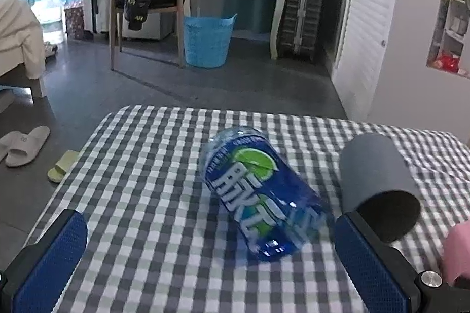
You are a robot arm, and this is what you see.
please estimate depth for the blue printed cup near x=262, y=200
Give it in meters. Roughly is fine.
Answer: 0.21 meters
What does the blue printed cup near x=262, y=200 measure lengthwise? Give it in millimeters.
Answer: 122 millimeters
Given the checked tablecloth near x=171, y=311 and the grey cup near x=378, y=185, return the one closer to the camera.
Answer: the checked tablecloth
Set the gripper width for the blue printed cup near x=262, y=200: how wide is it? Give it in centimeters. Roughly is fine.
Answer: 6 centimeters
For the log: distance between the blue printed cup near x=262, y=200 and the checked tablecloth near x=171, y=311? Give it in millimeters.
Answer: 104 millimeters
